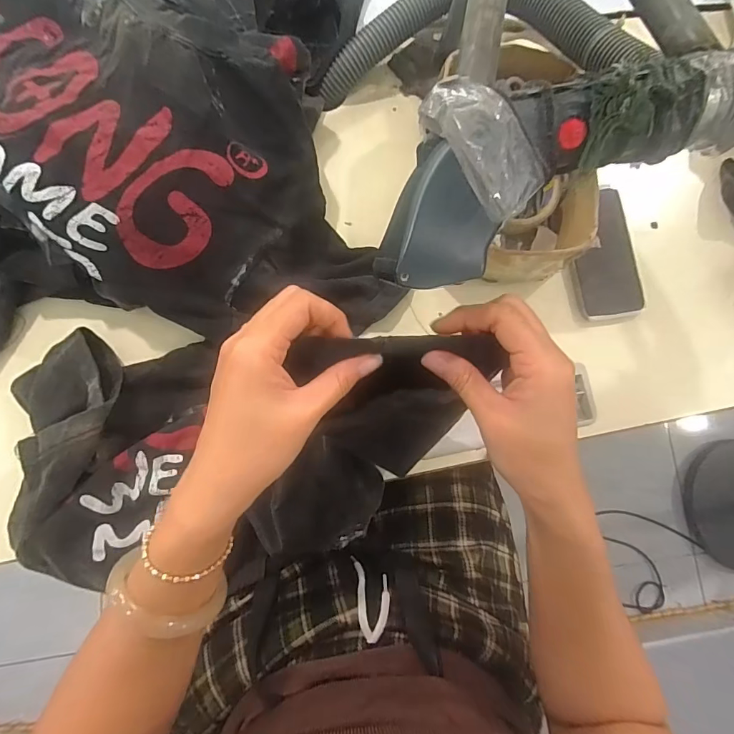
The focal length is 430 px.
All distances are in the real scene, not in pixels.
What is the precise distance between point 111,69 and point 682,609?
1609 mm

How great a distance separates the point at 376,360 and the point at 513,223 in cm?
29.3

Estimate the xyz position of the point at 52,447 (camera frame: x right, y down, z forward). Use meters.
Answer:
(-0.275, 0.070, 0.379)

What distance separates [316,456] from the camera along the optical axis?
0.386m

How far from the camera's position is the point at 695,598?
119.3 centimetres

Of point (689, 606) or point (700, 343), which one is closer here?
point (700, 343)

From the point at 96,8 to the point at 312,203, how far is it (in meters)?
0.238

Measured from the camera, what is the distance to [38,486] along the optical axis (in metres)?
0.384

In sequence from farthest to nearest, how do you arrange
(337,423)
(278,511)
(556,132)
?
(278,511) > (337,423) > (556,132)

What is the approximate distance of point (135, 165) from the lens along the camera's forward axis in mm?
364

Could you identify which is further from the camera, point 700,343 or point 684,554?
point 684,554

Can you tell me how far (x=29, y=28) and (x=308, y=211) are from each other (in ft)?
0.965

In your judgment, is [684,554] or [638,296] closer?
[638,296]

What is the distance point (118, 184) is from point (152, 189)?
0.090ft

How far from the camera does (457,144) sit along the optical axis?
0.717 ft

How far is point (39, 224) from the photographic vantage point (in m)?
0.365

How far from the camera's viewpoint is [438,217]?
22.5 cm

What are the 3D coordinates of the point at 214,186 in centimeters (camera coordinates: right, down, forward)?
(-13.4, -15.8, 38.0)

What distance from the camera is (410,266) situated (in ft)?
0.735

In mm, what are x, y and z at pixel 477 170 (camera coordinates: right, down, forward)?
(57, -101, 223)

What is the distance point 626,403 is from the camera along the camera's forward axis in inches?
19.41

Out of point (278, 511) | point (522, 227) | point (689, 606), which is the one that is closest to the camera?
point (278, 511)

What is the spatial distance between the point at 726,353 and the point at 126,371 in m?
0.671
